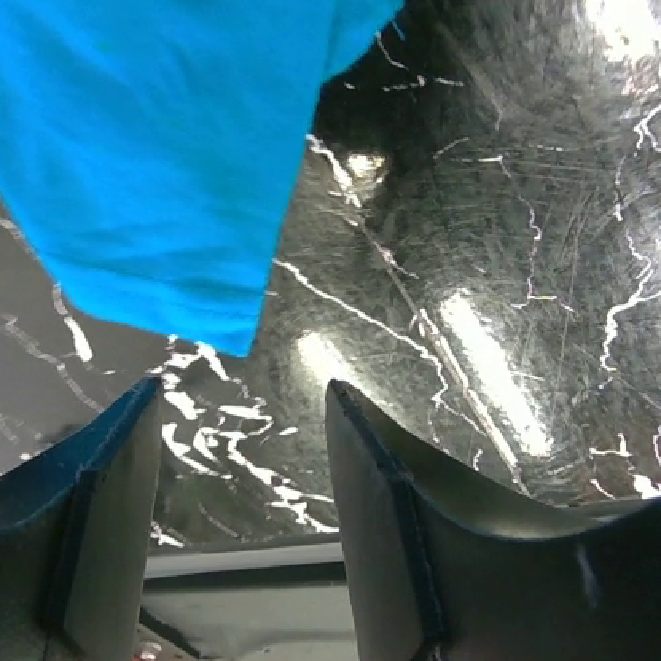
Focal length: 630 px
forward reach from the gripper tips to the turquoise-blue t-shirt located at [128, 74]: 3 cm
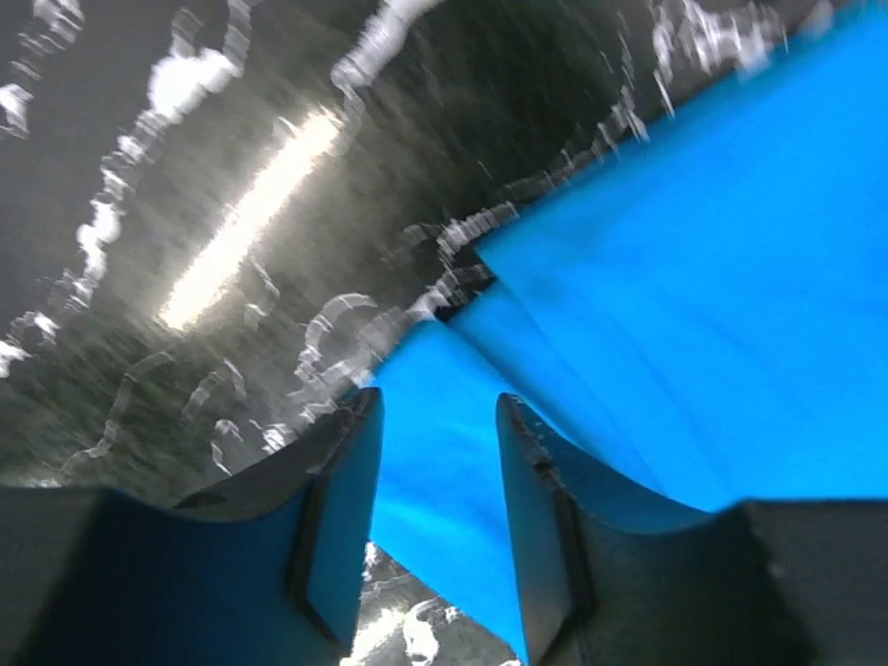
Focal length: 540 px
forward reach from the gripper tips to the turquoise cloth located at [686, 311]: 5 cm
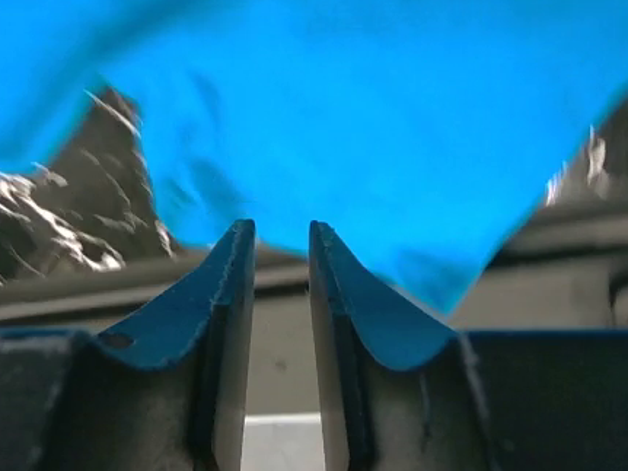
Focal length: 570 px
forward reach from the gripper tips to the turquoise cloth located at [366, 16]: 8 cm
